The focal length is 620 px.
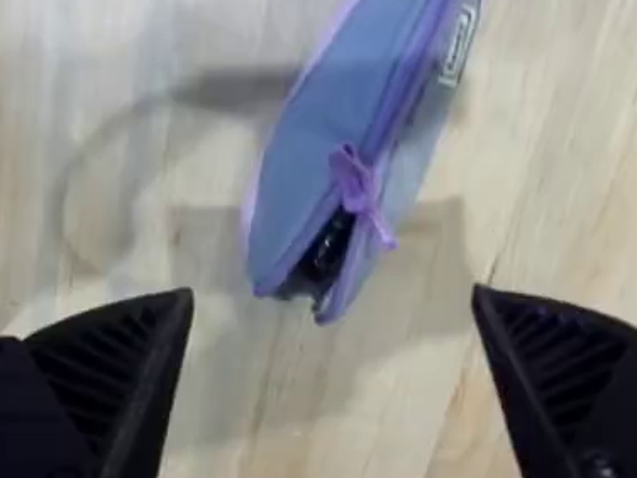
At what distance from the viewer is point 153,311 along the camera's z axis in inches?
6.55

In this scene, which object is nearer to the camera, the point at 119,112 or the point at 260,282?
the point at 260,282

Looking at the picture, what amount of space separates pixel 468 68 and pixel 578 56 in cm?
6.8

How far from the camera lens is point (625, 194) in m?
0.407

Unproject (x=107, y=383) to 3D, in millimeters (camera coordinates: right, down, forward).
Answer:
(-48, 33, 142)

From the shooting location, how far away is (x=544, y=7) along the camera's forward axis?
37.2 cm

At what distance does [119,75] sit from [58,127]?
50mm

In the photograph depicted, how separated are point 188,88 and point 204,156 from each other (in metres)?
0.041

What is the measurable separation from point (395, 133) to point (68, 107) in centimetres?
20.6

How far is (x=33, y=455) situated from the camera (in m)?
0.115

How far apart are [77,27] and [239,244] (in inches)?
6.28

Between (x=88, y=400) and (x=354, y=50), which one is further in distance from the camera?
(x=354, y=50)

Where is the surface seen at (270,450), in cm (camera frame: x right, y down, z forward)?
(-3.5, 15.5, 45.0)

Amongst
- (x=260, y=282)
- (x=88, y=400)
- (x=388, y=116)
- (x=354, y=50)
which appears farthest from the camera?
(x=260, y=282)

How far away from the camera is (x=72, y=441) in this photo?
11.8cm

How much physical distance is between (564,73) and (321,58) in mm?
159

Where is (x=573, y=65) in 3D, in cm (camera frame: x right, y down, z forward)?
(15.7, -10.7, 38.2)

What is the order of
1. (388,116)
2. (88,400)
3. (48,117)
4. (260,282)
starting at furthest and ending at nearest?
(48,117) > (260,282) > (388,116) > (88,400)

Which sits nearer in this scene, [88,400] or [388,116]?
[88,400]

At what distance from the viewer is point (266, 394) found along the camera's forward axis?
437 mm

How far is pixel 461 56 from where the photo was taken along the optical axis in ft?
1.098

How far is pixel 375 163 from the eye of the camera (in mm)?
294

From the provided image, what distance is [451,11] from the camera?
0.288 meters
